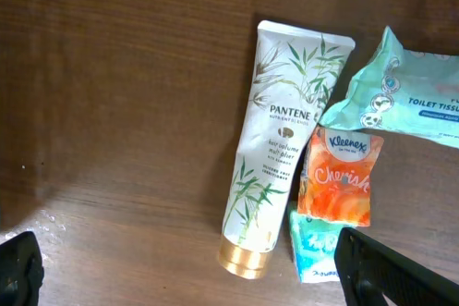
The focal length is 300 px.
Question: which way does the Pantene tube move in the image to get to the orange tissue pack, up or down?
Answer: down

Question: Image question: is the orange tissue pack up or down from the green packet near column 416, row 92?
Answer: down

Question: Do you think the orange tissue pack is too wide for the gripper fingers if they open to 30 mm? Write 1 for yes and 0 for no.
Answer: 1

